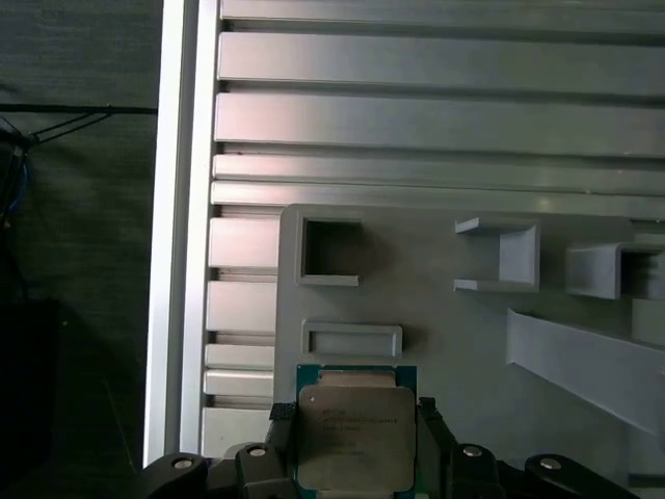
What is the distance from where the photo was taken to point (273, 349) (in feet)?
0.848

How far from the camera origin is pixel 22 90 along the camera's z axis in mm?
1158

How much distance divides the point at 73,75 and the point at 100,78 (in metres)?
0.079

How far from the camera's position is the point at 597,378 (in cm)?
16.8

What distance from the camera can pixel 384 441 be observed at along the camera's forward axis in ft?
0.487

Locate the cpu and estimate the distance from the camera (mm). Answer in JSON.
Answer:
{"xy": [357, 437], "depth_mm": 148}

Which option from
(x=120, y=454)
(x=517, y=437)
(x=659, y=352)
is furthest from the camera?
(x=120, y=454)

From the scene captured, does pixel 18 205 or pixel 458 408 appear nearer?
pixel 458 408

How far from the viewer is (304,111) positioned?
26.1 cm

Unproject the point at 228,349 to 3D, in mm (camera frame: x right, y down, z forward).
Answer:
(-64, 60, 259)

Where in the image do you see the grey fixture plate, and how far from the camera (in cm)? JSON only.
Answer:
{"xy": [458, 332], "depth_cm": 25.1}

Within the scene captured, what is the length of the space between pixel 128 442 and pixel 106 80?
3.294 feet

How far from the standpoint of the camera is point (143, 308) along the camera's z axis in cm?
111.1

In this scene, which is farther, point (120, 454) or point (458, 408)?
point (120, 454)

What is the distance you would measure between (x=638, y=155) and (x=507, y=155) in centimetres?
8.3

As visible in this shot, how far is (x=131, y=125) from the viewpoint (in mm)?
1133

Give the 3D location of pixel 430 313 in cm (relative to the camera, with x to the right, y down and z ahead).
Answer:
(6.1, 3.6, 25.1)

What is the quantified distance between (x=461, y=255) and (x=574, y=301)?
75 mm

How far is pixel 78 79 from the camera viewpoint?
1.157m
